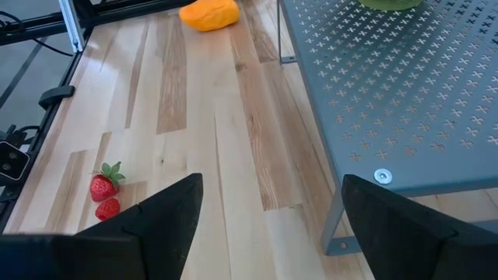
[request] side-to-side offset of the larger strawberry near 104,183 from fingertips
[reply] Best guess: 18.6cm left.
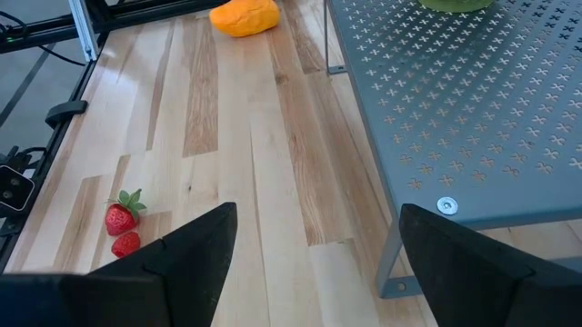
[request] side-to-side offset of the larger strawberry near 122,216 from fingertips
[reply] Best guess: 18.6cm left.
